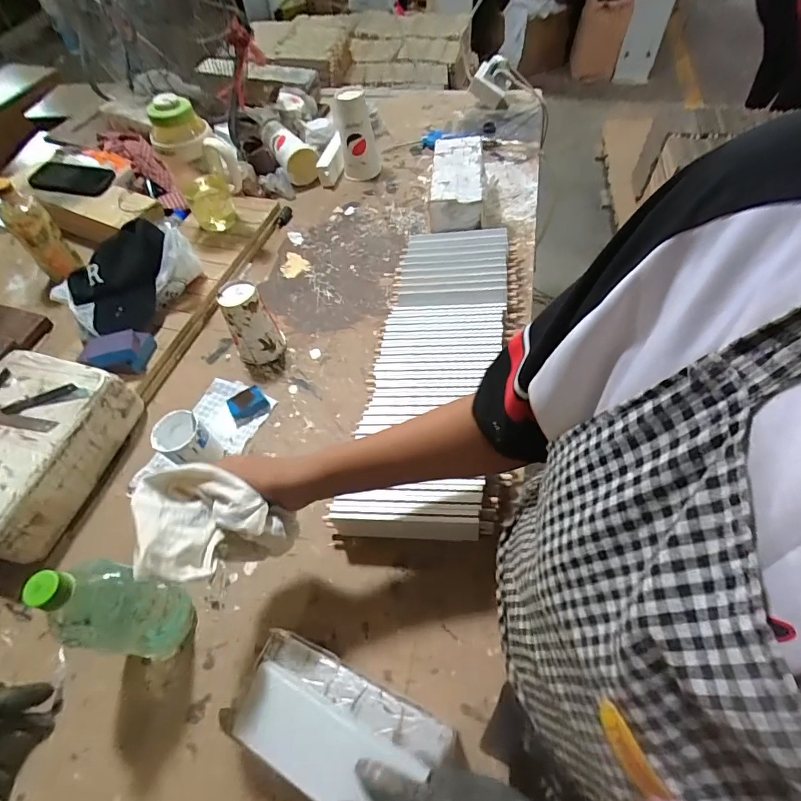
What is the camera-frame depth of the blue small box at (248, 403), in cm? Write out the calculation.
Edges: (230, 412), (266, 396)
Real span across the line of sight ≈ 6.2 cm
Apparent span = √((266 - 230)² + (412 - 396)²) = 39 px
Focal length ≈ 460 px
Depth = focal length × real span / apparent span = 460 × 6.2 / 39 = 73.1 cm
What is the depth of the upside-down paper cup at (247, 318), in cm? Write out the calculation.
Edges: (234, 282), (269, 364)
Real span across the line of sight ≈ 14.4 cm
Apparent span = √((269 - 234)² + (364 - 282)²) = 89 px
Depth = focal length × real span / apparent span = 460 × 14.4 / 89 = 74.4 cm
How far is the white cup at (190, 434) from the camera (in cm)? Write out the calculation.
Edges: (151, 446), (221, 446)
Real span across the line of sight ≈ 9.8 cm
Apparent span = 221 - 151 = 70 px
Depth = focal length × real span / apparent span = 460 × 9.8 / 70 = 64.4 cm
